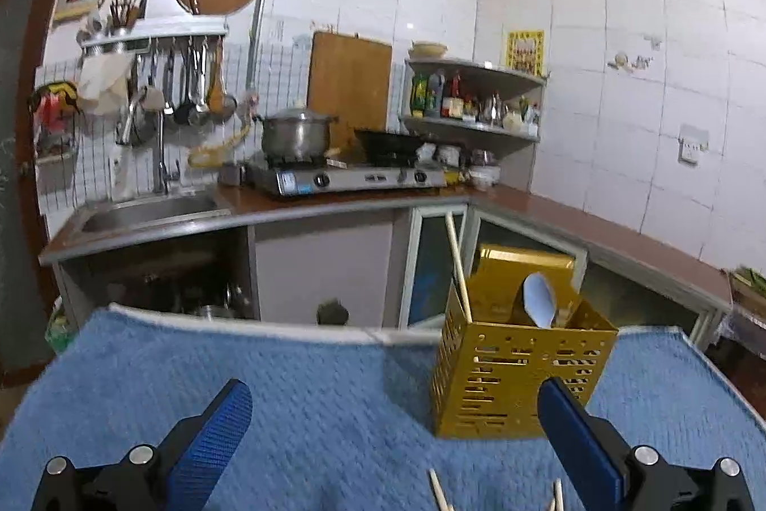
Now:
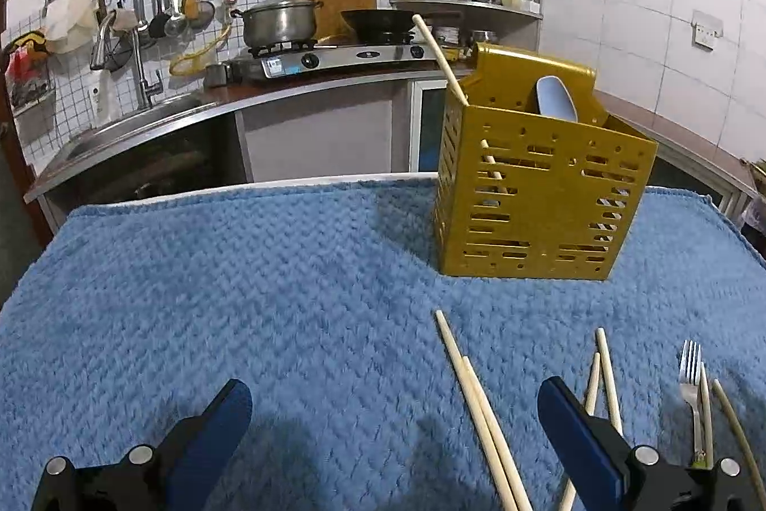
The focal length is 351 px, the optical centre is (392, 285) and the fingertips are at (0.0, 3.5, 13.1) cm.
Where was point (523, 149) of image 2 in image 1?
[508, 351]
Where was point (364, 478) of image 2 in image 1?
out of view
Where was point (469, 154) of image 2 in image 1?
[465, 356]
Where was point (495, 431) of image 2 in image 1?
out of view
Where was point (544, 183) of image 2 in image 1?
[522, 373]
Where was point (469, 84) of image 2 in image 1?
[472, 286]
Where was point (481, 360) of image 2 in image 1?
[462, 508]
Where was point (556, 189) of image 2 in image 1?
[531, 376]
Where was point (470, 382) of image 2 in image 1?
out of view
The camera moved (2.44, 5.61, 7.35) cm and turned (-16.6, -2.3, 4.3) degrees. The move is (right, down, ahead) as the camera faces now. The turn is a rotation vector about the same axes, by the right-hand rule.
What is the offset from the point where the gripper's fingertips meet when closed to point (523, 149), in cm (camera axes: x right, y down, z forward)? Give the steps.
Same point in image 1: (508, 351)
Lens distortion: too large to triangulate
Depth ≈ 19.6 cm
Right of the camera ≈ 8.2 cm
Down from the camera ≈ -8.4 cm
From the fingertips = (right, down, depth) - fingertips = (8.2, -8.4, 19.6) - (0.0, 3.5, 13.1) = (8.2, -11.9, 6.5) cm
Between the fingers? no
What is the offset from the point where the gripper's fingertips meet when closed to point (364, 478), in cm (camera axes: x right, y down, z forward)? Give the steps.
Same point in image 1: out of view, so can't triangulate
Depth ≈ 15.4 cm
Right of the camera ≈ -1.4 cm
Down from the camera ≈ 9.6 cm
From the fingertips = (right, down, depth) - fingertips = (-1.4, 9.6, 15.4) - (0.0, 3.5, 13.1) = (-1.4, 6.1, 2.3) cm
Between the fingers? no
